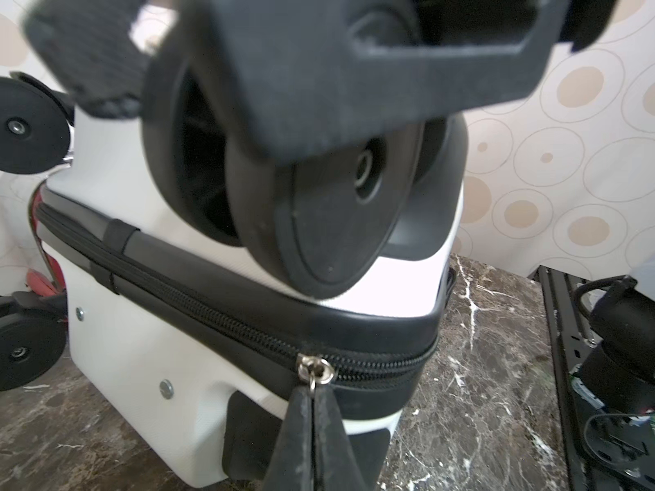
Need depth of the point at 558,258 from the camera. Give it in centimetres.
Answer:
Roughly 61.1 centimetres from the viewpoint.
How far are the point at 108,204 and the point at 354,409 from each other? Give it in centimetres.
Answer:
Just about 15.4 centimetres.
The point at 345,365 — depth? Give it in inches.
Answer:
3.6 inches from the camera.
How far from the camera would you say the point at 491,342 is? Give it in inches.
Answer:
Looks like 17.0 inches.
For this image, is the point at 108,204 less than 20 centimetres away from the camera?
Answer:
Yes
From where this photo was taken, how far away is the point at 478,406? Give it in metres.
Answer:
It's about 0.344 metres away.
